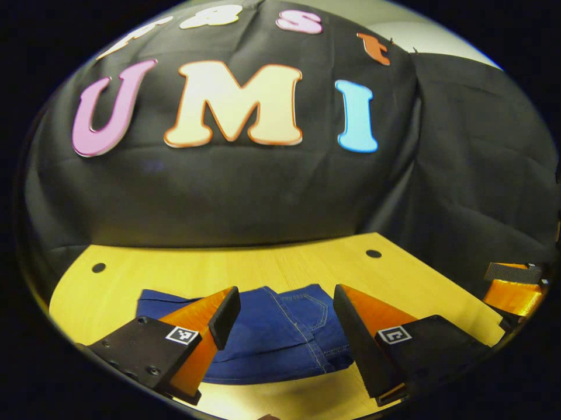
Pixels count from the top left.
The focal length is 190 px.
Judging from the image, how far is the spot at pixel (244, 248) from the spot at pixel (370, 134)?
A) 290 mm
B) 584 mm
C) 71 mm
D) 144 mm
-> B)
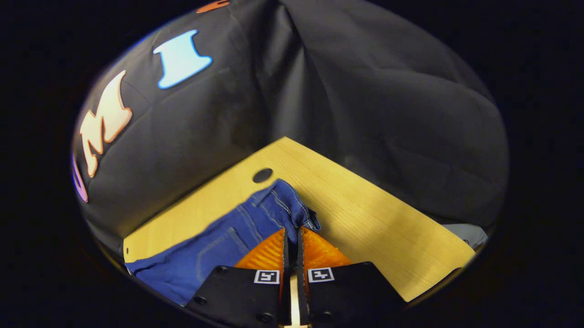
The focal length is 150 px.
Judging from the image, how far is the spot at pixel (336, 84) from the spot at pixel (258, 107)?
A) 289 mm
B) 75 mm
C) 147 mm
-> A)
